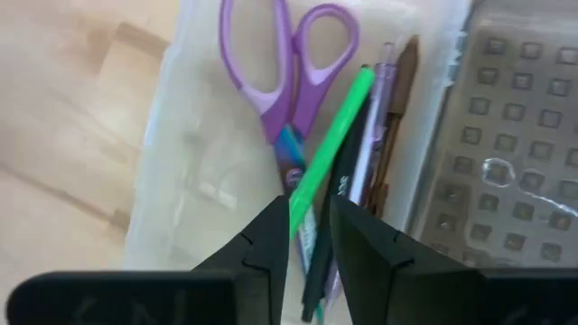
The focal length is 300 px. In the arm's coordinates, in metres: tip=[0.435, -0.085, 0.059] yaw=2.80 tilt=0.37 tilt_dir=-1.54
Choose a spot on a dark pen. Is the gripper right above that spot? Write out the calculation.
Dark pen: pixel (345, 165)
Going straight down, the gripper lands at: (318, 194)
Offset right in the picture ≈ 0.015 m
Offset up in the picture ≈ 0.016 m
Picture right, in the arm's axes = (cos(yaw), sin(yaw)) = (cos(2.80), sin(2.80)) = (-0.942, 0.335)
Picture up, in the arm's axes = (-sin(yaw), cos(yaw)) = (-0.335, -0.942)
Move = offset right × picture right + offset up × picture up = 0.015 × (-0.942, 0.335) + 0.016 × (-0.335, -0.942) = (-0.019, -0.010) m
New position = tip + move = (0.435, -0.085) + (-0.019, -0.010) = (0.416, -0.095) m
Distance to move = √((-0.019)² + (-0.010)²) = 0.021 m
Lined up (within 0.02 m)? 0.021 ≥ 0.02, so no
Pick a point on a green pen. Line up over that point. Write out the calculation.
Green pen: pixel (336, 131)
Going straight down, the gripper lands at: (318, 194)
Offset right in the picture ≈ 0.009 m
Offset up in the picture ≈ 0.034 m
Picture right, in the arm's axes = (cos(yaw), sin(yaw)) = (cos(2.80), sin(2.80)) = (-0.942, 0.335)
Picture up, in the arm's axes = (-sin(yaw), cos(yaw)) = (-0.335, -0.942)
Move = offset right × picture right + offset up × picture up = 0.009 × (-0.942, 0.335) + 0.034 × (-0.335, -0.942) = (-0.020, -0.029) m
New position = tip + move = (0.435, -0.085) + (-0.020, -0.029) = (0.415, -0.114) m
Distance to move = √((-0.020)² + (-0.029)²) = 0.035 m
Lined up before the move (within 0.02 m)? 0.035 ≥ 0.02, so no
